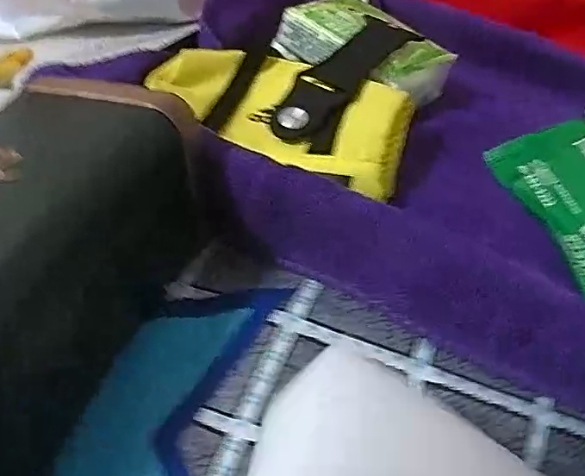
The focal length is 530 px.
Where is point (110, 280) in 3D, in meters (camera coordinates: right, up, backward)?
(-0.052, -0.010, -0.146)

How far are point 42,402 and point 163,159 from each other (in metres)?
0.077

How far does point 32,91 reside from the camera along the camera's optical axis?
17.1 cm

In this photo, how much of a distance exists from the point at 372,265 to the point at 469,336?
0.037m

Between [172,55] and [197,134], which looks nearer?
[197,134]

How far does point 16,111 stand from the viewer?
0.533 ft

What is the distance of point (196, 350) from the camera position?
164mm

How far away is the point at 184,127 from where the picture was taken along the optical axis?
0.164 m

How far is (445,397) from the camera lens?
0.496 feet

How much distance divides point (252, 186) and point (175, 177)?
0.025m

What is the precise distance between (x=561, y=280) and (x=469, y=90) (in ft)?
0.469

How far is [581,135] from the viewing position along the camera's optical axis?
21.5cm

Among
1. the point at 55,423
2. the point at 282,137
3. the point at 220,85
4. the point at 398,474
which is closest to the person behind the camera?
the point at 398,474

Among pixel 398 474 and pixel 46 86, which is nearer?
pixel 398 474

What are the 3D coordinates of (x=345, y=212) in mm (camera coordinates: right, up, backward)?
(16, 8, -157)

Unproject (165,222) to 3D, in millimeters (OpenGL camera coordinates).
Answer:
(-40, 6, -167)

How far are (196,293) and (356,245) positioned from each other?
2.28 inches

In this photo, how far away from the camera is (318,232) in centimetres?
16.7

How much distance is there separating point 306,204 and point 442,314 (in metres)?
0.053

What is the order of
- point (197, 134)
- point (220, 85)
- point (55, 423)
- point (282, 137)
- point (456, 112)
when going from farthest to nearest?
1. point (456, 112)
2. point (220, 85)
3. point (282, 137)
4. point (197, 134)
5. point (55, 423)

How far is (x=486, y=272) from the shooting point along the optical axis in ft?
0.463

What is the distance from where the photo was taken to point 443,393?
0.152 m

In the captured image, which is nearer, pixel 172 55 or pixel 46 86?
pixel 46 86
